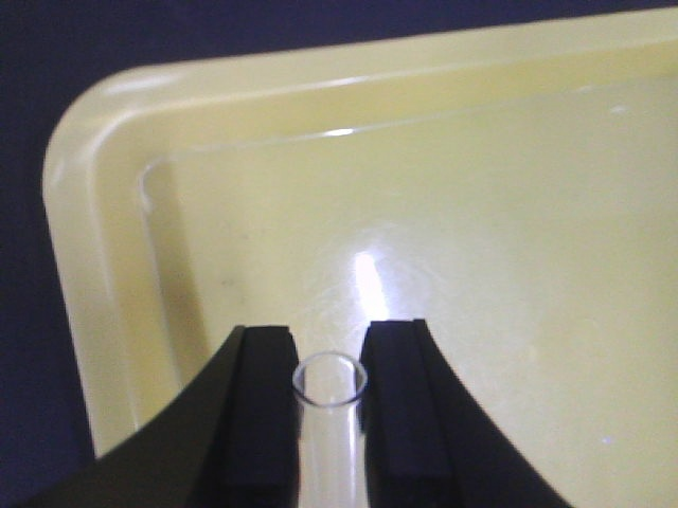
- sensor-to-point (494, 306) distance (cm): 23.4
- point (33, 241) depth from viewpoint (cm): 18.8
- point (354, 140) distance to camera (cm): 21.7
